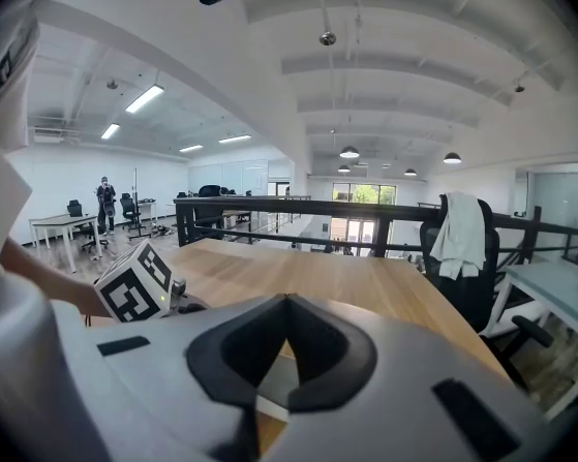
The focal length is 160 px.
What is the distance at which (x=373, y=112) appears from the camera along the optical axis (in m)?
3.278

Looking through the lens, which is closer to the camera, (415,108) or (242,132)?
(415,108)

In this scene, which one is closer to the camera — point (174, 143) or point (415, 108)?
point (415, 108)

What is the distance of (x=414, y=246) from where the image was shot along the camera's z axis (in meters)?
0.778

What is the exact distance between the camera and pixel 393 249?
2.656ft

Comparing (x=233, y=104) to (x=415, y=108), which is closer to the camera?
(x=233, y=104)

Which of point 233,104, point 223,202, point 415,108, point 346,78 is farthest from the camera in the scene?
point 415,108

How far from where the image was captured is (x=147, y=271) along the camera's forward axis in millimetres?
132

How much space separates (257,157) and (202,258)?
5187 millimetres

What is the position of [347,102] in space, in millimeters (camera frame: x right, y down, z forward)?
(1573, -3346, 3223)

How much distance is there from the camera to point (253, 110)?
1.936 metres

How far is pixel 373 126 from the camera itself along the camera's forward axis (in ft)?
13.185

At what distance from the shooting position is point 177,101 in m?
2.767

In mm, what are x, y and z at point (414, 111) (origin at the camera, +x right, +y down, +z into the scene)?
(3286, -3047, 2742)

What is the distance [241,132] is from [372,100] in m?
4.117

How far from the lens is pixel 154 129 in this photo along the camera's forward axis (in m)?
3.900

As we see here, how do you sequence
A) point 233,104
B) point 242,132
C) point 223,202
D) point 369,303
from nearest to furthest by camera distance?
point 369,303 → point 223,202 → point 233,104 → point 242,132

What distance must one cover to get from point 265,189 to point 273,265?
485.0cm

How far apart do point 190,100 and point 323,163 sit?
16.175 feet

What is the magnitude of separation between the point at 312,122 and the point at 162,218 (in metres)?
6.756

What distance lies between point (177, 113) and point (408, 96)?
247.43 inches

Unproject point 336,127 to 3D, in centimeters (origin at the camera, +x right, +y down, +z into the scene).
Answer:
(162.3, -346.7, 453.1)

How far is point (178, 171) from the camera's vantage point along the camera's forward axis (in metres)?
5.583
